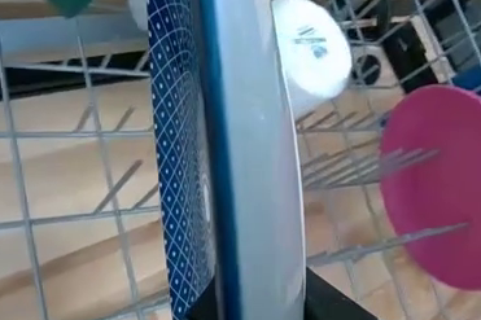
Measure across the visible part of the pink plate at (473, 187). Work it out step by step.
Actual size ≈ 18.2 cm
Opposite edges: (458, 89), (464, 289)
Apparent size = sqrt((464 - 458)^2 + (289 - 89)^2) = 200 px
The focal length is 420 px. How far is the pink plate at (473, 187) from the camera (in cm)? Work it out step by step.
Distance = focal length * actual size / apparent size = 420 * 18.2 / 200 = 38.2 cm
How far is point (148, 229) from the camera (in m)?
0.377
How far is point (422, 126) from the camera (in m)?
0.404
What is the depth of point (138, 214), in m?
0.377
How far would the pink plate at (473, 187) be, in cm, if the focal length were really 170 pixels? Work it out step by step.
Distance = focal length * actual size / apparent size = 170 * 18.2 / 200 = 15.5 cm
